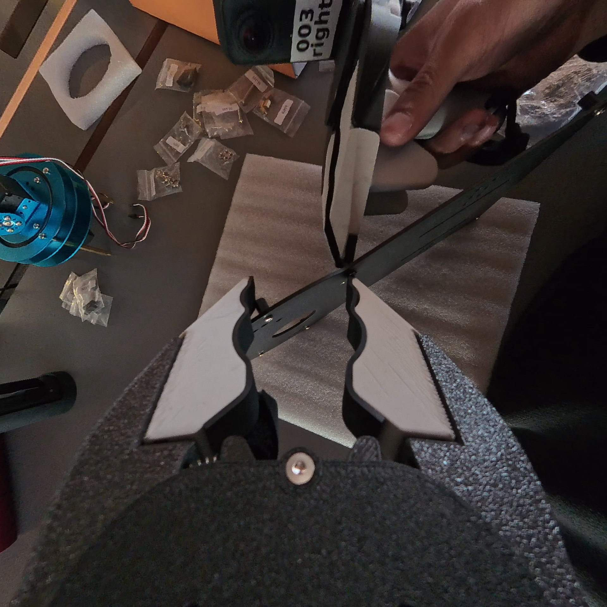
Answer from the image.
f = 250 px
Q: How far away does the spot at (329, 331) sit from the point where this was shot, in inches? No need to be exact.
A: Close to 11 inches.
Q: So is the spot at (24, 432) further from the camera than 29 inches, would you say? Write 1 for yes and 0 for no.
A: 0
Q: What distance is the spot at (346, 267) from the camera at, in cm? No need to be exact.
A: Looks like 14 centimetres.
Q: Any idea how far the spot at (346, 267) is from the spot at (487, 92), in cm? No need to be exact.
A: Approximately 15 centimetres.
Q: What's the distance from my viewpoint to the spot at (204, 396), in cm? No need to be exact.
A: About 7 centimetres from the camera.
